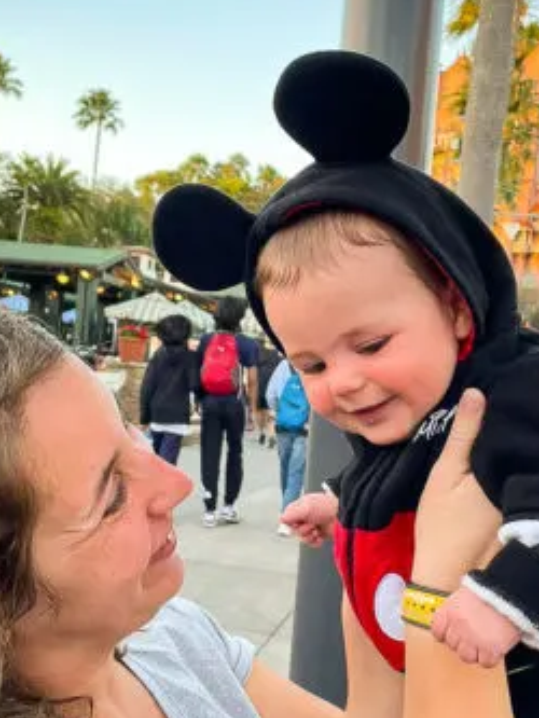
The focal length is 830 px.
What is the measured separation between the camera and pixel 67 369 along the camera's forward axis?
1.17 m

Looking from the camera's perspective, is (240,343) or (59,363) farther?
(240,343)

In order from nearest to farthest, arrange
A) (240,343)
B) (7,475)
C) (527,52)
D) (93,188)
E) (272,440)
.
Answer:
(7,475)
(240,343)
(272,440)
(527,52)
(93,188)

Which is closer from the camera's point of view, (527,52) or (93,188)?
(527,52)

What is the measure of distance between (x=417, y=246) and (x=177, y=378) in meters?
6.96

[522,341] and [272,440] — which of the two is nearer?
[522,341]

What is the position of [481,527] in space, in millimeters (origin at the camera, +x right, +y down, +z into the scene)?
(299, 236, 1141)

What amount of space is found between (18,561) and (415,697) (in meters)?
0.52

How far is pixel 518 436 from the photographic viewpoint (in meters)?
1.19

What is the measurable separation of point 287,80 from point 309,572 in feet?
4.67

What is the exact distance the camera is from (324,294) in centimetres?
139

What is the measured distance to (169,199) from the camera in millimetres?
1634

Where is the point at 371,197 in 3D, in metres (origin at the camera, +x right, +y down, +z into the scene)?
(0.17, -0.26, 1.35)

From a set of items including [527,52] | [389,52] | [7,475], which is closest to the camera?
[7,475]

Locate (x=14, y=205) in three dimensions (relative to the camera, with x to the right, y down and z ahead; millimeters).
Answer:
(-19135, -11423, 64970)

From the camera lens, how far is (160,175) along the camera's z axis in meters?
66.7

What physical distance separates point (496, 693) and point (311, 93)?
953mm

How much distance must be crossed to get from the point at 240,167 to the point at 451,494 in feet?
220

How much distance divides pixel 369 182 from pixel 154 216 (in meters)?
0.48

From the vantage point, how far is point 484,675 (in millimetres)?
984

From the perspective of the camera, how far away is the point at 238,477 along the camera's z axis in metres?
8.03

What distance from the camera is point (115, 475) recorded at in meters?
1.16

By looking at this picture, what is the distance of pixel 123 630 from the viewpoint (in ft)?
3.73
